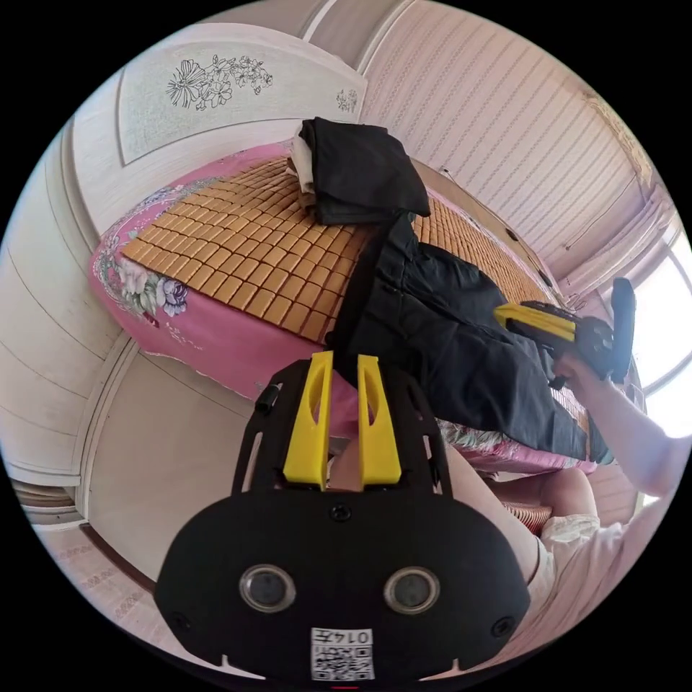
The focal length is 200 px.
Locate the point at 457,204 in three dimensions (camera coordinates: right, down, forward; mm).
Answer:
(618, -843, 863)

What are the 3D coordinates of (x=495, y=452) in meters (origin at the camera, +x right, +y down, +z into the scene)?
(0.288, 0.193, 0.306)

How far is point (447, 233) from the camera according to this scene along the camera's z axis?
53.7 cm

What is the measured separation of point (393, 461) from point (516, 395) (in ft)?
1.14

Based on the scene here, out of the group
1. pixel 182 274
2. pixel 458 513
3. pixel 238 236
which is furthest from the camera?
pixel 238 236

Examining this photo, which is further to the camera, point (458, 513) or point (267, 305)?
point (267, 305)

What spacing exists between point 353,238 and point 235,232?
21.4cm

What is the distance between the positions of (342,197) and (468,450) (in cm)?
49.9

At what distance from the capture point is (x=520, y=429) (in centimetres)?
27.5

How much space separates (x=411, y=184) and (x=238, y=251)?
0.38 m

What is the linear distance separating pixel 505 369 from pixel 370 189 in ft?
1.32

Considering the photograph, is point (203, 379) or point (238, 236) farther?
point (203, 379)

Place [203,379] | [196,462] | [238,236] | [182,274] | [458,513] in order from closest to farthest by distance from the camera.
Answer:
[458,513], [182,274], [238,236], [196,462], [203,379]

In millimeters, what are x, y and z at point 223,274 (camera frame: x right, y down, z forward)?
(-171, -107, 235)

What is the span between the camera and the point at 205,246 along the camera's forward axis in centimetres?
24.1

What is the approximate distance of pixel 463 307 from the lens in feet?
1.09

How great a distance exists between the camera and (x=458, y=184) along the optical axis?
4.289ft

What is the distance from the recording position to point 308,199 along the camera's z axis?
327 mm

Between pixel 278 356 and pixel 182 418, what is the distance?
646mm

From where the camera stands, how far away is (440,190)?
0.89 m

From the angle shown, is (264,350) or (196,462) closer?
(264,350)

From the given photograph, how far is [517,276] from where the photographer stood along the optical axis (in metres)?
0.69

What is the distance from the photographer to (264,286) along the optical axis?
9.76 inches
